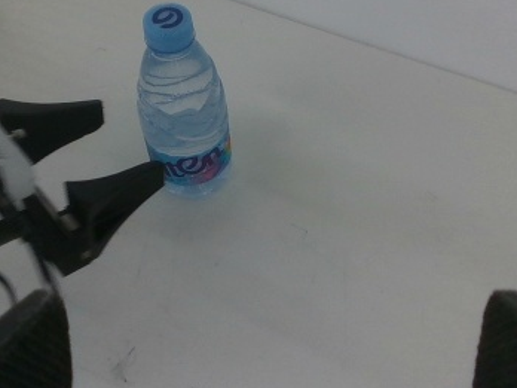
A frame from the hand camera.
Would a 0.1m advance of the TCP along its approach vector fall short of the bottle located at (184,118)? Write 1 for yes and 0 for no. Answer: 1
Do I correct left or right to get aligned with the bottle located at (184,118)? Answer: left
